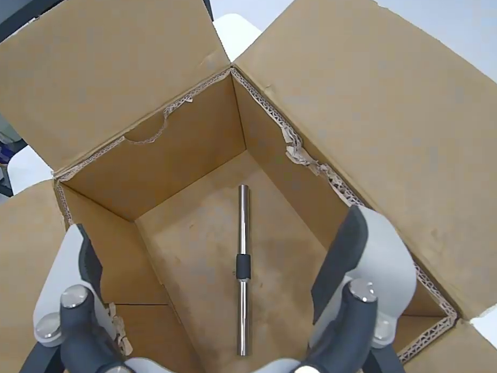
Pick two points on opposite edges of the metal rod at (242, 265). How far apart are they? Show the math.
Physical size: about 21.7 cm
Edge pixels: (241, 184), (245, 356)
Size in pixels = sqrt((245 - 241)^2 + (356 - 184)^2) = 172 px
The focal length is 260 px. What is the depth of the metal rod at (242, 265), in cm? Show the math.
Distance from the camera = focal length * physical size / size in pixels = 260 * 21.7 / 172 = 32.8 cm
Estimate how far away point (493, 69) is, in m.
1.03
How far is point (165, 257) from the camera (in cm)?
38.2
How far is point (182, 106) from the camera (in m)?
0.28
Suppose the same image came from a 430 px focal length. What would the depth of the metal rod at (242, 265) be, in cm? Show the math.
Distance from the camera = focal length * physical size / size in pixels = 430 * 21.7 / 172 = 54.2 cm
